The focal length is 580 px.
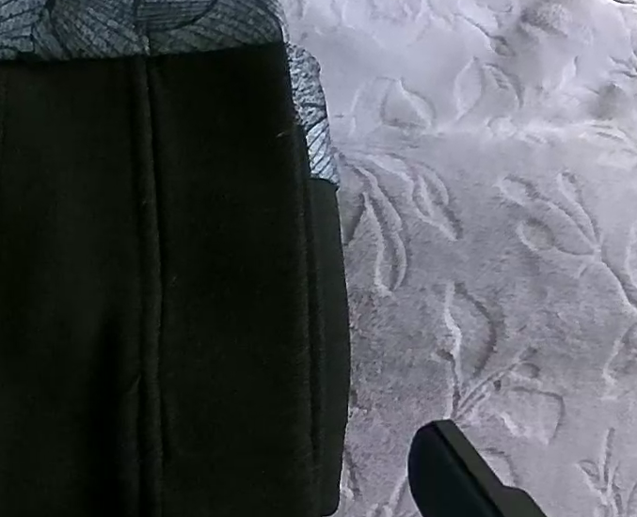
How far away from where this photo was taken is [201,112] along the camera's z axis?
0.571 ft

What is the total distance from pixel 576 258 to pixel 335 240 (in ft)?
0.382

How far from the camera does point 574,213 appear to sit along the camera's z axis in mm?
240

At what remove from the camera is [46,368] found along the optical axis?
15.2cm

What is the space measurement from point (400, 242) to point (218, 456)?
116 mm

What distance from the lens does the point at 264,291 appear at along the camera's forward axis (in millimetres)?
166

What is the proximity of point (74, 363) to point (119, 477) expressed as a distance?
3.6 cm

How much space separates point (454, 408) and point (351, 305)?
0.061 meters

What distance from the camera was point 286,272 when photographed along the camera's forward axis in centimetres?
16.8

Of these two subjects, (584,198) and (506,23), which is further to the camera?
(506,23)

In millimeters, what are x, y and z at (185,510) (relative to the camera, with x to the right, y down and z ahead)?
(-33, 68, 144)

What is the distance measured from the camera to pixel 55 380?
0.498 feet

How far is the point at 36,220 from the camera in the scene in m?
0.162

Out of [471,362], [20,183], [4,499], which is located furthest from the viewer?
[471,362]

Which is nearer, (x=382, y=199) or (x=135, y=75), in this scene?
(x=135, y=75)

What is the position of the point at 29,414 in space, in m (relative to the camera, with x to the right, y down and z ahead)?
(-0.081, 0.045, 0.147)

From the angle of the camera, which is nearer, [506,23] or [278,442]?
[278,442]

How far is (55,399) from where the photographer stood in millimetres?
150

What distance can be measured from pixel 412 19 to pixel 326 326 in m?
0.179

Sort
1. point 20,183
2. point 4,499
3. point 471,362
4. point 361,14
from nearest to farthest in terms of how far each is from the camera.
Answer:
point 4,499 < point 20,183 < point 471,362 < point 361,14

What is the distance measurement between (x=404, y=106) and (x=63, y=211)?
6.42 inches

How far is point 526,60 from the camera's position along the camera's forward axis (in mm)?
282

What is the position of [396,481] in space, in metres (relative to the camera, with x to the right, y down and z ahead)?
(0.034, 0.086, 0.217)
